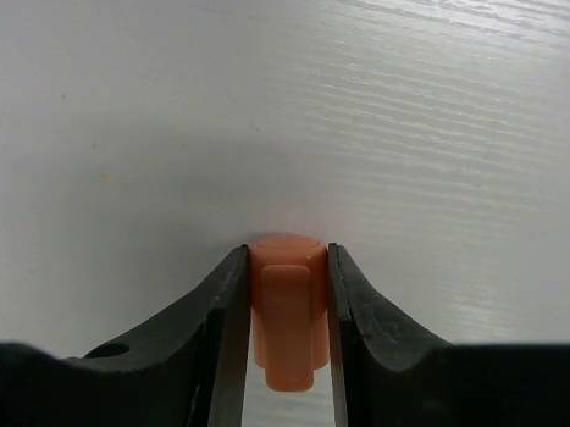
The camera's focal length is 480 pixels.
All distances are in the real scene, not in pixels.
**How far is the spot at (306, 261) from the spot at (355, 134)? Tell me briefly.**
5 cm or so.

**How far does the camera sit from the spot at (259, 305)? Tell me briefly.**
The spot at (259, 305) sits about 14 cm away.

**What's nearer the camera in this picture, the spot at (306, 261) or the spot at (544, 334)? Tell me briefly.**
The spot at (306, 261), it seems.

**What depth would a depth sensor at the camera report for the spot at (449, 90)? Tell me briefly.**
Close to 15 cm.

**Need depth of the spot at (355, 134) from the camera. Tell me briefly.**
The camera is 15 cm from the spot at (355, 134).

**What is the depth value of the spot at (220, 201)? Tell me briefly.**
Its depth is about 16 cm.

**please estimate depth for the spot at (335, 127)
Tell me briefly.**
Roughly 15 cm.

